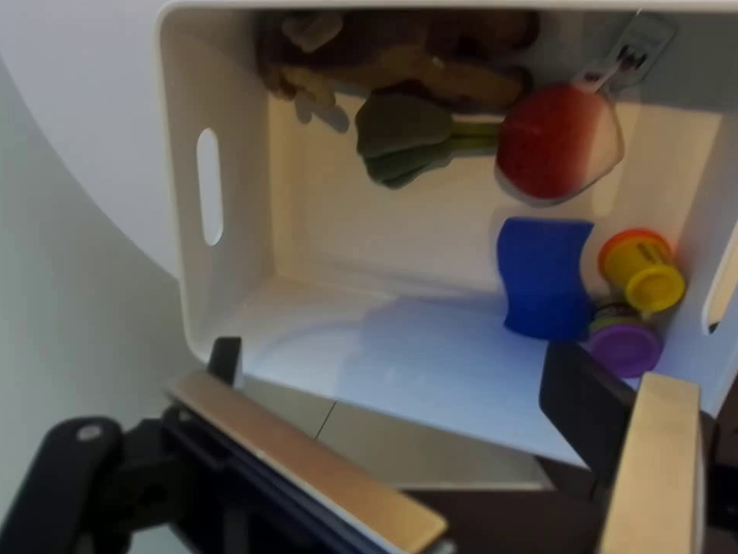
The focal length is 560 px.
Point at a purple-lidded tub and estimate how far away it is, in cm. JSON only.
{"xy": [625, 348], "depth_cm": 45.9}
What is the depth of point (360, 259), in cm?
56.6
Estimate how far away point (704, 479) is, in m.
0.090
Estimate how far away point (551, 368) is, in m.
0.158
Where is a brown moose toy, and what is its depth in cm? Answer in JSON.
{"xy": [400, 58], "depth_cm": 38.9}
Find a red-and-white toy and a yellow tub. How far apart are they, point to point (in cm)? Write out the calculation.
Red-and-white toy: at (550, 142), depth ≈ 39.5 cm
Yellow tub: at (643, 269), depth ≈ 42.0 cm
Gap in the image plane ≈ 12.0 cm
Depth gap = 42.0 - 39.5 = 2.5 cm
Straight-line distance = √(gap in the image plane² + depth gap²) = √(12.0² + 2.5²) = 12.3 cm
